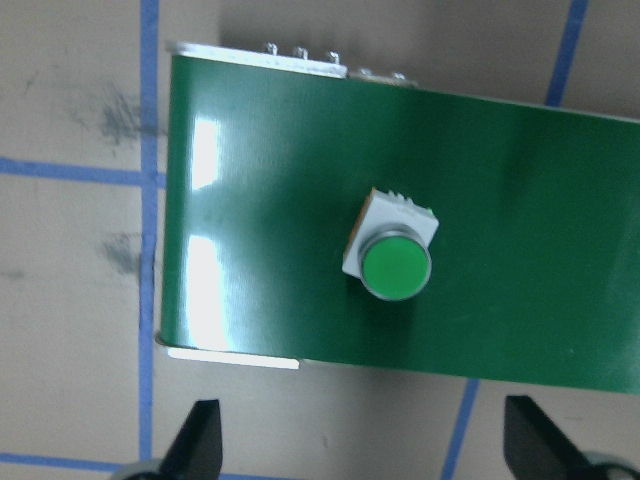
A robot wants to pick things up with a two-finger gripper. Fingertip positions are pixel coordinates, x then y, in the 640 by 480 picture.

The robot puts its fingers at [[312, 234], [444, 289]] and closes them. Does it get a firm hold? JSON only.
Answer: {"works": true}

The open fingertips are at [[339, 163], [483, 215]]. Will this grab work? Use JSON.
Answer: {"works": false, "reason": "slips"}

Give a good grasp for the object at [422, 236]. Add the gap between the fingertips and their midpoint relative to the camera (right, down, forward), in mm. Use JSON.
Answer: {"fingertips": [[333, 221], [443, 262]], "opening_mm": 59, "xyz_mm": [31, 3, 227]}

